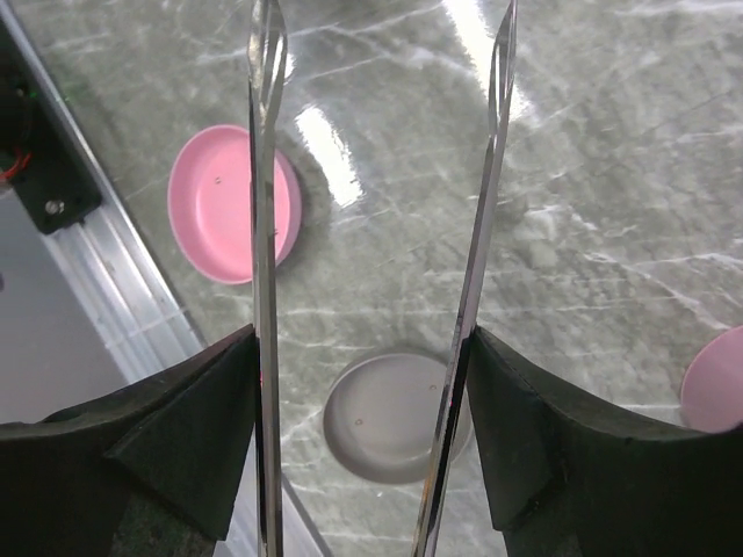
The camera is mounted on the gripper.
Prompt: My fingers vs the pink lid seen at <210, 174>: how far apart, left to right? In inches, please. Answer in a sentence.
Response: It comes to 5 inches to the left.

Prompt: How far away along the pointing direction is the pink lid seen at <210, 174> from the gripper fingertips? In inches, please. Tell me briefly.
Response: 8 inches.

